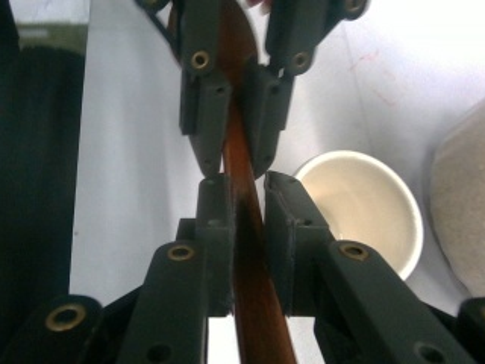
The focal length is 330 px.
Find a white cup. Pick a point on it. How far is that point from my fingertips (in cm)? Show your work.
Where the fingertips would meet: at (243, 200), depth ≈ 11.2 cm
White cup: at (359, 193), depth ≈ 17.0 cm
Forward = object depth − fingertip depth = 17.0 − 11.2 = 5.8 cm
Right of the fingertips ≈ 6.5 cm
Down from the fingertips ≈ 0.0 cm
Total distance = √(forward² + right² + down²) = √(5.8² + 6.5² + 0.0²) = 8.7 cm
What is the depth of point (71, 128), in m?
0.285
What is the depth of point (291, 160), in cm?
22.5
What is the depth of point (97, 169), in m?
0.205
